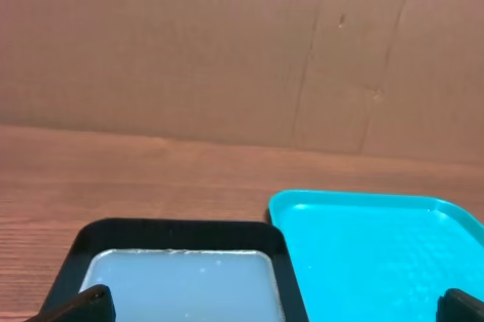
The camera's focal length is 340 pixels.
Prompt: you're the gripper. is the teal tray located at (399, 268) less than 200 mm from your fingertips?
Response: Nope

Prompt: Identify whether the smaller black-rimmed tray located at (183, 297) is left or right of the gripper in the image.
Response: left

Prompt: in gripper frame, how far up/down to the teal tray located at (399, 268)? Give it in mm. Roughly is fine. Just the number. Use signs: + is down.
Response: 179

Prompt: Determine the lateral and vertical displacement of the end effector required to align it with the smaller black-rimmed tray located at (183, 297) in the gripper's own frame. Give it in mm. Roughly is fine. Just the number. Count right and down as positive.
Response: (-82, 147)

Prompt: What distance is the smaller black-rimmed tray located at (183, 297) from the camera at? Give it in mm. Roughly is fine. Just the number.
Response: 294

